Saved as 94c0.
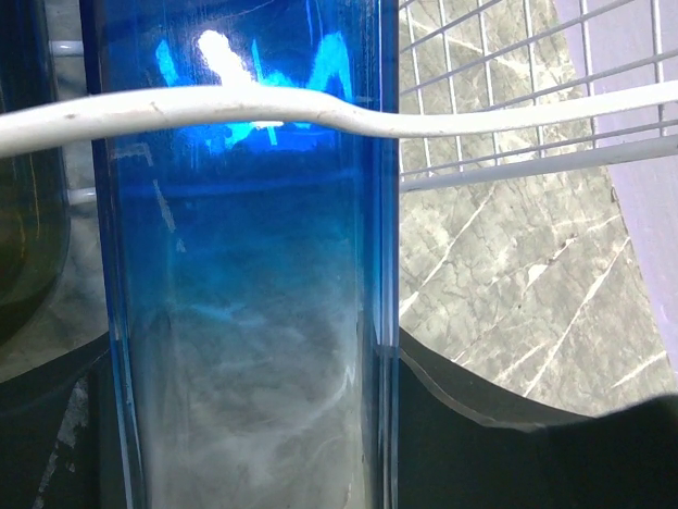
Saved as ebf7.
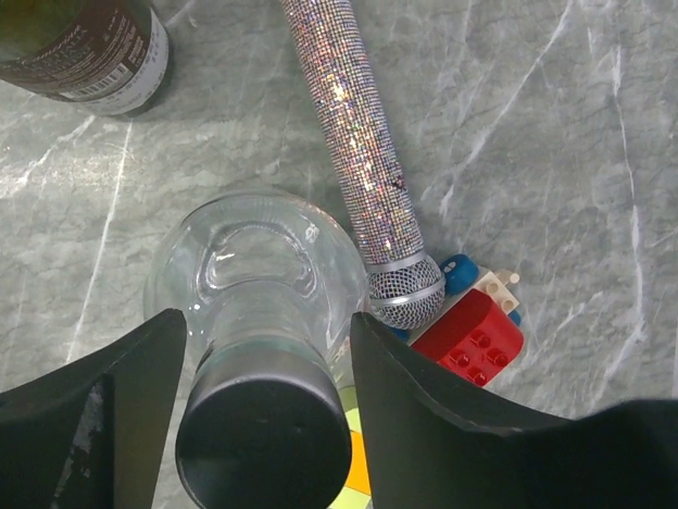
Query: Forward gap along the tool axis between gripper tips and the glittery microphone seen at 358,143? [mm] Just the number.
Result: 151
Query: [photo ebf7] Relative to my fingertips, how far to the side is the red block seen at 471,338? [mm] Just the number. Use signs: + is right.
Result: +115
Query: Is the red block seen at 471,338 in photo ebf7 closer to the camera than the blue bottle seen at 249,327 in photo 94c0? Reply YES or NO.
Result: NO.
